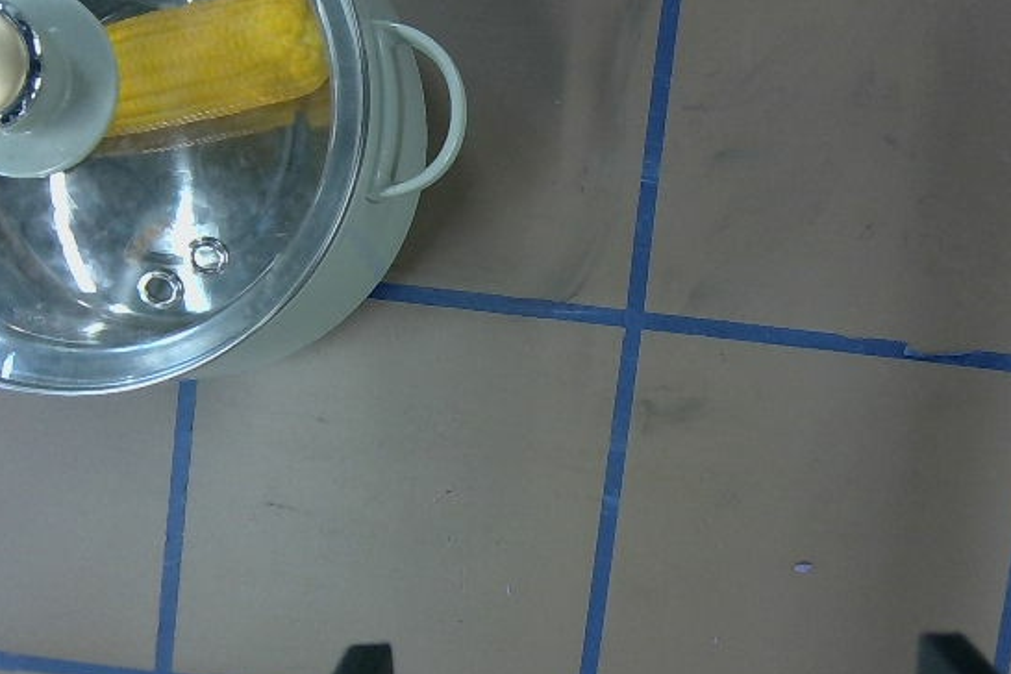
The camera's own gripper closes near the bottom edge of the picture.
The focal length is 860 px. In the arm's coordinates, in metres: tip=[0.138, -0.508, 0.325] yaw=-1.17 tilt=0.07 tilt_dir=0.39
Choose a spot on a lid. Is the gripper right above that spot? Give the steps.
Lid: pixel (150, 247)
Going straight down, the gripper lands at: (609, 432)
Offset right in the image: about -0.212 m
Offset up in the image: about 0.100 m
Image right, in the arm's axes = (cos(yaw), sin(yaw)) = (cos(-1.17), sin(-1.17)) = (0.390, -0.921)
Image up, in the arm's axes = (-sin(yaw), cos(yaw)) = (0.921, 0.390)
Move = offset right * image right + offset up * image up = -0.212 * (0.390, -0.921) + 0.100 * (0.921, 0.390) = (0.009, 0.234) m
New position = tip + move = (0.138, -0.508) + (0.009, 0.234) = (0.147, -0.274) m
Distance to move = sqrt(0.009^2 + 0.234^2) = 0.234 m
Lined up (within 0.02 m)? 0.234 >= 0.02, so no
